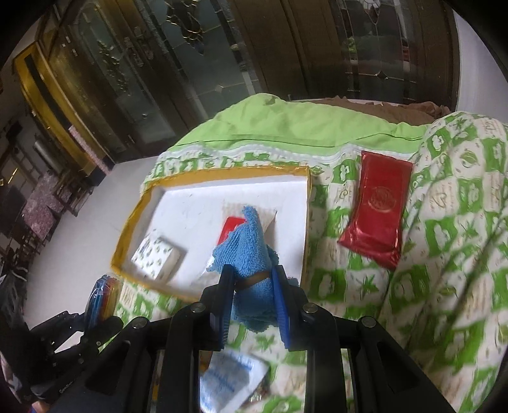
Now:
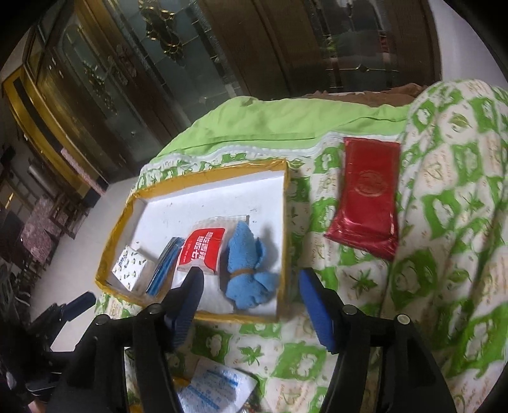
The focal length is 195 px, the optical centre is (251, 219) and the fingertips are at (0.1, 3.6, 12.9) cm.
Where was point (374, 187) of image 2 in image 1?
[384, 203]
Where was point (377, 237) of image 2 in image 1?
[382, 249]
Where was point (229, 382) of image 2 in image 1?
[243, 367]
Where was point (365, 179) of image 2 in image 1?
[377, 195]
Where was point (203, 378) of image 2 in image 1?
[221, 363]
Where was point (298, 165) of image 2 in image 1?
[318, 172]
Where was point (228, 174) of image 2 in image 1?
[252, 174]
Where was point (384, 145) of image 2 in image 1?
[397, 163]
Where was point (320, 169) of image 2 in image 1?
[338, 179]
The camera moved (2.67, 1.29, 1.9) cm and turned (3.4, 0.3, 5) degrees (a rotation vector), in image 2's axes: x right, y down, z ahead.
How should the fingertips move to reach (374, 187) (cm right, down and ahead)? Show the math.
Same point in image 1: (384, 203)
Lens distortion: large, but it mostly cancels out here
Without the rotation = (384, 203) rotated by (-3.4, -0.3, -5) degrees = (380, 203)
Parallax in y = 203 - 187 = 16 px
Pixels from centre = 203 - 219 = -16 px
Depth = (focal length · move down - pixels from centre · move ahead) / parallax = (195 · 1.29 - (-16) · 1.9) / 16 = (251.55 - (-30.4)) / 16 = 281.95 / 16 = 17.6 cm
Right of the camera ≈ 13.1 cm
Down from the camera ≈ -3.4 cm
Offset = (right, down, depth) - fingertips = (13.1, -3.4, 17.6) - (0.1, 3.6, 12.9) = (13.0, -7.0, 4.7) cm
Is that point where the fingertips would close? no
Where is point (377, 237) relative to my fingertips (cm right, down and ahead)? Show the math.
Same point in image 1: (382, 249)
Lens distortion: too large to triangulate
Estimated depth ≈ 16.0 cm
Right of the camera ≈ 12.2 cm
Down from the camera ≈ 1.8 cm
Offset = (right, down, depth) - fingertips = (12.2, 1.8, 16.0) - (0.1, 3.6, 12.9) = (12.1, -1.8, 3.1) cm
Is that point where the fingertips would close? no
